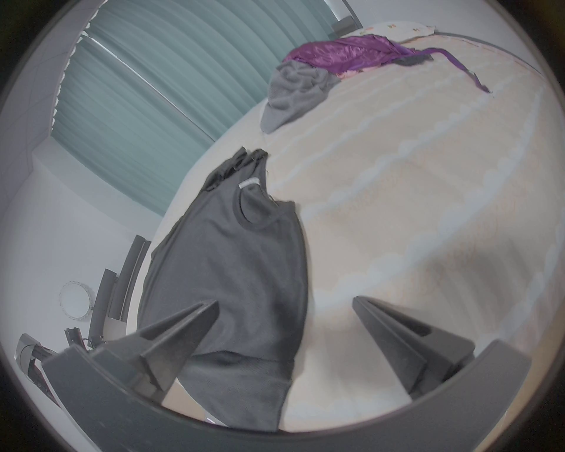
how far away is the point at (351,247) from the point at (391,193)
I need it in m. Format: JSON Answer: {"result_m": 0.055}
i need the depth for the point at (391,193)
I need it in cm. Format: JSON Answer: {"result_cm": 10.4}
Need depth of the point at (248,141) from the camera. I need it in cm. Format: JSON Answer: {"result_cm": 41.1}
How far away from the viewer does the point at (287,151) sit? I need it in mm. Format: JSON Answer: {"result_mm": 233}
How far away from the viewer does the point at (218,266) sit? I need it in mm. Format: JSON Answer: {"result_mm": 192}
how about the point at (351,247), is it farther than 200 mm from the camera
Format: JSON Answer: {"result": false}
